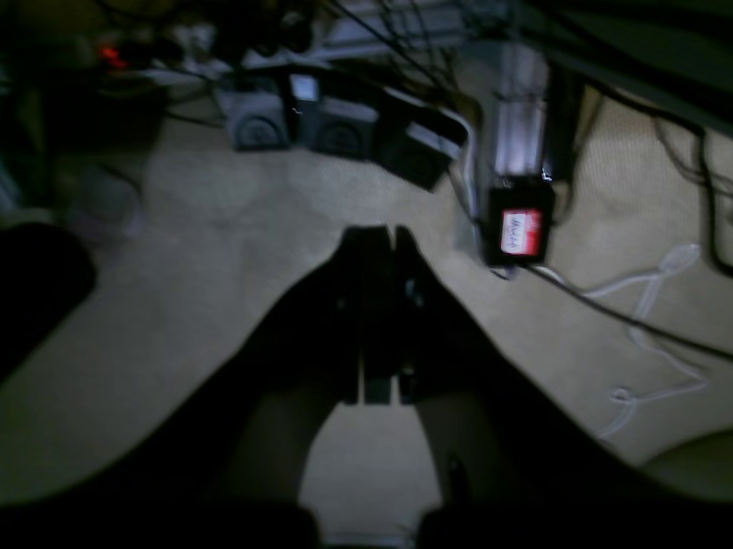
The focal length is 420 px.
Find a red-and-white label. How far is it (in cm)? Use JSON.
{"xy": [521, 233], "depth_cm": 65.6}
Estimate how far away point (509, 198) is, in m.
0.634
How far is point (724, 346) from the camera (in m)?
0.846
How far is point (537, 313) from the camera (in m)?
0.829
